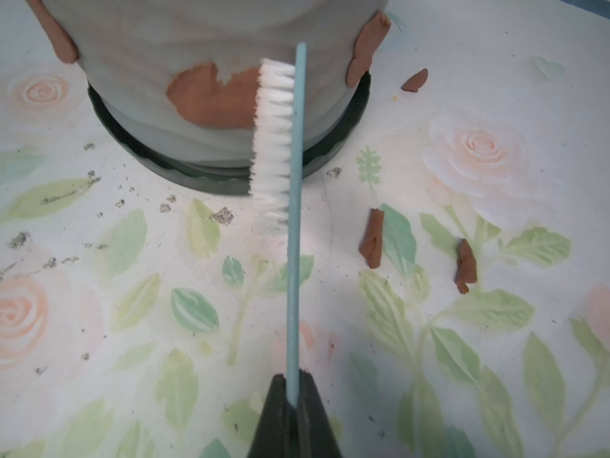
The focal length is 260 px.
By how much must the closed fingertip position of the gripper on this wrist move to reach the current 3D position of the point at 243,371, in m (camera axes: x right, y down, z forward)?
(-0.029, 0.025, 0.051)

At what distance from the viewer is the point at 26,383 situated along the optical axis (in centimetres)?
12.5

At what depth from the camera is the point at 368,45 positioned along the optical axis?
14.2 cm

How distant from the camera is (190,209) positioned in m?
0.18

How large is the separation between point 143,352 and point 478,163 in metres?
0.29

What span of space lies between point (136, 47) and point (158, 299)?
125 millimetres

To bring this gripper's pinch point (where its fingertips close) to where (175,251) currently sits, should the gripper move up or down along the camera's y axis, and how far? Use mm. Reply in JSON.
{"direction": "up", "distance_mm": 39}

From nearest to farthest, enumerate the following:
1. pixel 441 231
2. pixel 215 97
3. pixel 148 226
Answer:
pixel 215 97
pixel 148 226
pixel 441 231

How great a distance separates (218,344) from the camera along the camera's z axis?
14.9 centimetres

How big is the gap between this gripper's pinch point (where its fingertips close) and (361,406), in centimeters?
8.0

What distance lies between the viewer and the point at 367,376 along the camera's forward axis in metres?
0.16

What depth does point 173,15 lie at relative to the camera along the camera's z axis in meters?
0.10

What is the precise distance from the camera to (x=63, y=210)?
164mm

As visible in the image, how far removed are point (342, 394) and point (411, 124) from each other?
215 mm

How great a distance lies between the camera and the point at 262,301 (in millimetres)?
162

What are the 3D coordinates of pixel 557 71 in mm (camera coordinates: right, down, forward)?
(276, -161, 311)

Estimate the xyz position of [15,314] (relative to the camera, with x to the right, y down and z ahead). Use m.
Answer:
(-0.172, 0.047, 0.137)

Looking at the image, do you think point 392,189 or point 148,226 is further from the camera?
point 392,189

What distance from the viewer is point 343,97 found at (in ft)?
0.55

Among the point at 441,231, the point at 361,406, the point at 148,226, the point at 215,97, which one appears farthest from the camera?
the point at 441,231

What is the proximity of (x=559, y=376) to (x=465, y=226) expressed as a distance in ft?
0.34

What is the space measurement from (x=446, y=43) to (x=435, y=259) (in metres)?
0.25

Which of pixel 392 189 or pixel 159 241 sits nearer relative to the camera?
pixel 159 241

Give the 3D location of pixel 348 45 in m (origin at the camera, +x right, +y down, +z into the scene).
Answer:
(0.021, -0.085, 0.132)

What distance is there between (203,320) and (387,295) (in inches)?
4.75

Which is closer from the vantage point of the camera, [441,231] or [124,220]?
[124,220]

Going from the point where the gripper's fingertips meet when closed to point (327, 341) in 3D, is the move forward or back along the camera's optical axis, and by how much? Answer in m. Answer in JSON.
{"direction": "forward", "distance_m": 0.066}
